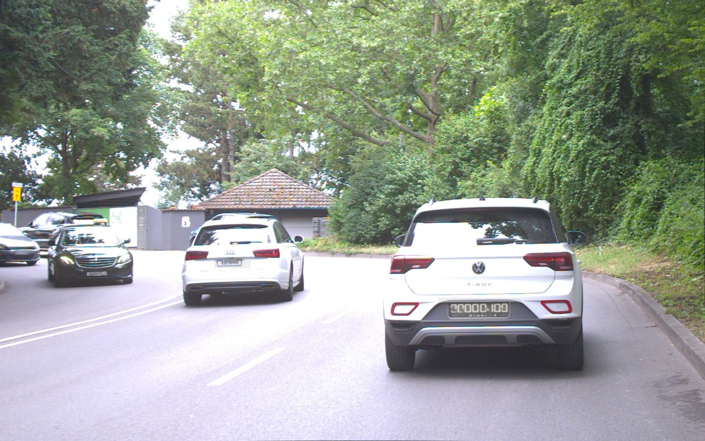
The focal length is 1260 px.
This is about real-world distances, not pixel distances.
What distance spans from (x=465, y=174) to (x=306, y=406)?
30885 millimetres

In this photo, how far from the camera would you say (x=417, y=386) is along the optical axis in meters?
10.6

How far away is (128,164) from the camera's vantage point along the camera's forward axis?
229 ft

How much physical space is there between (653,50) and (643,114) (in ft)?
6.02

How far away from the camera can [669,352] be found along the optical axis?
41.0 ft

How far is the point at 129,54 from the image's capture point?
26.4m

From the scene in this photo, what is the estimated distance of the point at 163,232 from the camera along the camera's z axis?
58.3 metres

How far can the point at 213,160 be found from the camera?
2773 inches

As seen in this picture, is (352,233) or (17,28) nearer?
(17,28)

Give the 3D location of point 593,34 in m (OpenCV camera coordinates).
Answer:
(5.40, -3.99, 27.90)

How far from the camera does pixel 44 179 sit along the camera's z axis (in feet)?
219

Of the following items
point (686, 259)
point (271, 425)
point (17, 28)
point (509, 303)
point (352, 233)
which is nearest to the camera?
point (271, 425)

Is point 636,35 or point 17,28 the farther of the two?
point 636,35

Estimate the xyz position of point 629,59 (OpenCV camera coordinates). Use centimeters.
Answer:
(648, -360, 2923)

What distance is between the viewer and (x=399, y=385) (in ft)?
34.9

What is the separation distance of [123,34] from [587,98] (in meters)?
11.2

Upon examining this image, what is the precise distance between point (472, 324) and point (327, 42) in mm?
32894

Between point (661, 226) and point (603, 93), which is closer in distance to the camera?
point (661, 226)

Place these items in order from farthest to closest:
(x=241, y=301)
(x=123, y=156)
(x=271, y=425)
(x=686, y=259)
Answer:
1. (x=123, y=156)
2. (x=686, y=259)
3. (x=241, y=301)
4. (x=271, y=425)

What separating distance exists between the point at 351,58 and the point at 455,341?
3248 cm

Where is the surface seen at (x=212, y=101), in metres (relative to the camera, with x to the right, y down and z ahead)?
(-7.86, -6.50, 71.94)

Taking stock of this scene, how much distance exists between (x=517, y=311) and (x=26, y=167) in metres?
59.2

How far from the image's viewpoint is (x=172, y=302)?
22710 mm
